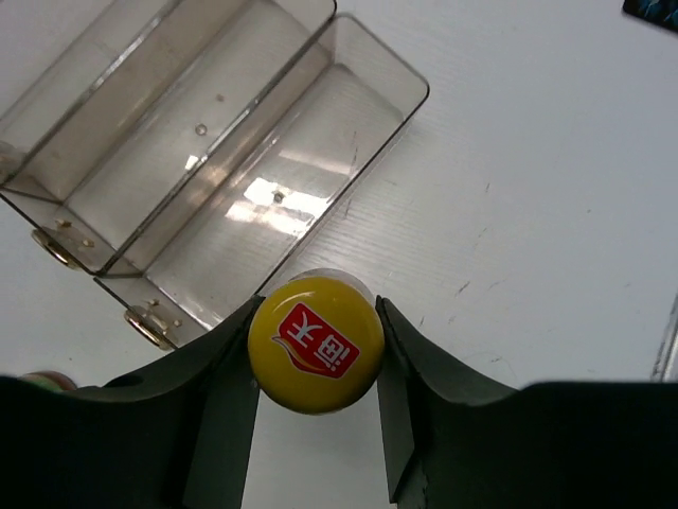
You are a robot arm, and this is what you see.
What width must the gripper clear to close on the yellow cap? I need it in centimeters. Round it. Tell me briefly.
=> Around 3 cm, I'd say.
